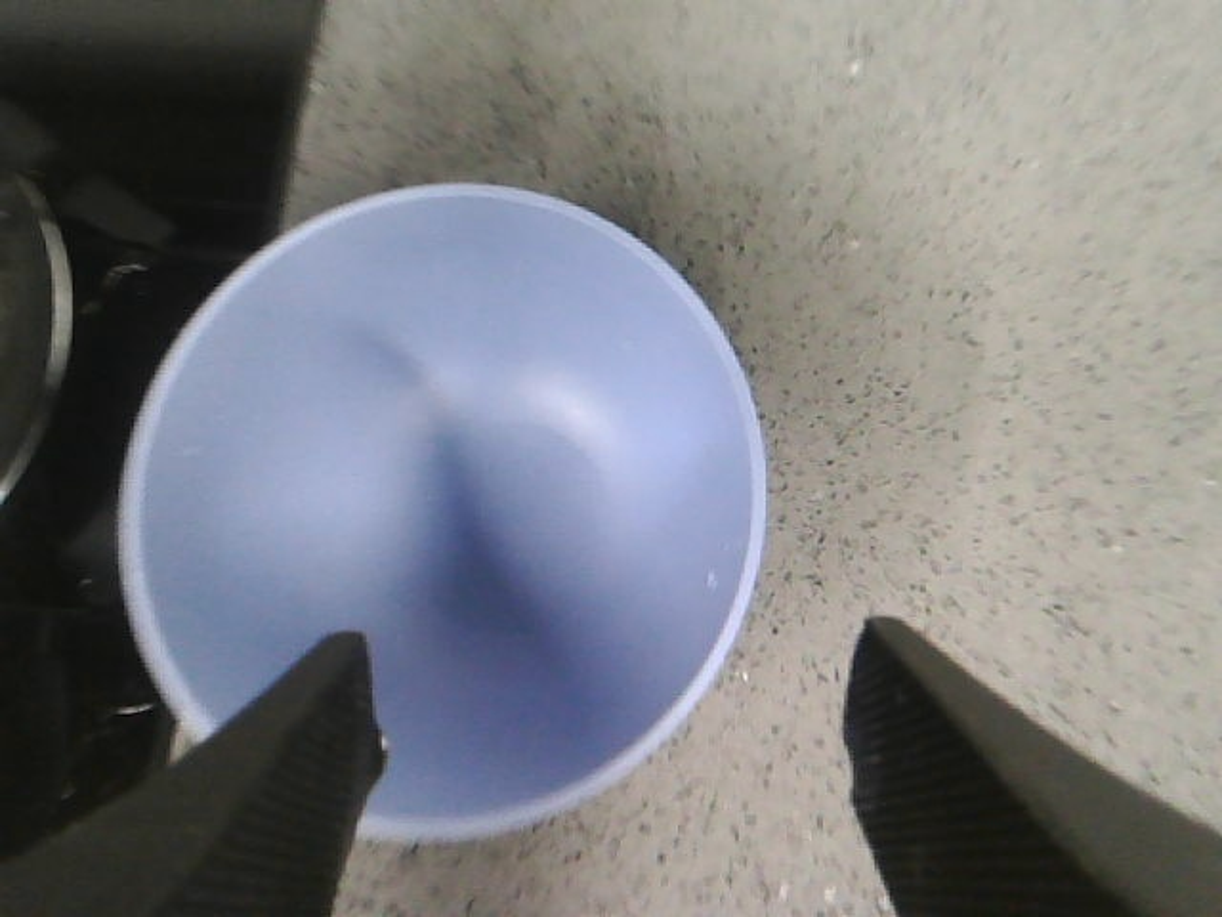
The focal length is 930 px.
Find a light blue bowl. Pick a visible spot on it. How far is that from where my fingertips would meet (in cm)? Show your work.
Where the fingertips would meet: pixel (623, 692), depth: about 11.7 cm
Light blue bowl: pixel (451, 430), depth: about 27.8 cm
Ahead = object depth - fingertip depth = 27.8 - 11.7 = 16.1 cm
Right of the fingertips: about -5.0 cm
Down from the fingertips: about -3.4 cm
Straight-line distance = sqrt(ahead^2 + right^2 + down^2) = sqrt(16.1^2 + (-5.0)^2 + (-3.4)^2) = 17.2 cm
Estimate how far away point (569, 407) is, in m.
0.27
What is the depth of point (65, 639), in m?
0.29
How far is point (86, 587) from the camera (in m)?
0.29
